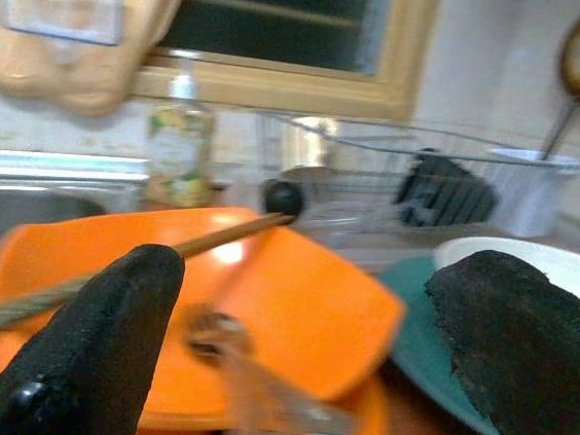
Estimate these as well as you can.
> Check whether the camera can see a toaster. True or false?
False
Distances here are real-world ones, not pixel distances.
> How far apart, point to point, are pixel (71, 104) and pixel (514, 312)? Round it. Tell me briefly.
The 3D distance between pixel (71, 104) and pixel (514, 312) comes to 0.61 metres.
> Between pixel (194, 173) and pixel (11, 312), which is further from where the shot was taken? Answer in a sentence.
In this photo, of pixel (11, 312) and pixel (194, 173), the more distant one is pixel (194, 173).
